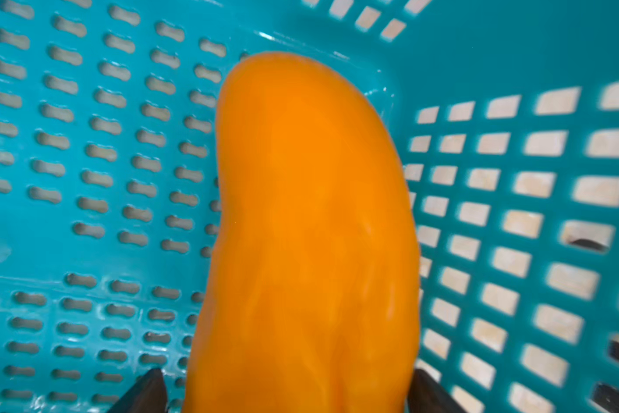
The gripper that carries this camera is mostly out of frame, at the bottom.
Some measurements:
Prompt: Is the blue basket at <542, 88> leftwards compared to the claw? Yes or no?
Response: No

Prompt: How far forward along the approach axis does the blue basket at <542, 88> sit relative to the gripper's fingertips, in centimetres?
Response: 3.3 centimetres.

